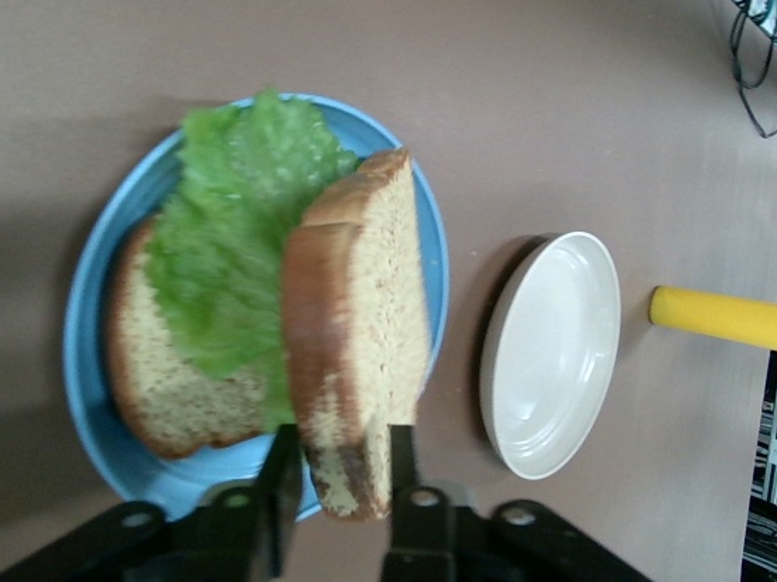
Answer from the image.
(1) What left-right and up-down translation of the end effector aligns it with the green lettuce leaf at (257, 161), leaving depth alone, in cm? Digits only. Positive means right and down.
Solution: [-3.5, -9.1]
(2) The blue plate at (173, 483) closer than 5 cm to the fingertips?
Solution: no
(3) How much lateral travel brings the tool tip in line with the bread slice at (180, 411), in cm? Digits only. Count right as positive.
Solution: -7.2
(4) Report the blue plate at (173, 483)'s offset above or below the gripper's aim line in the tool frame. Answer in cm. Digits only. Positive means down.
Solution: 4.6
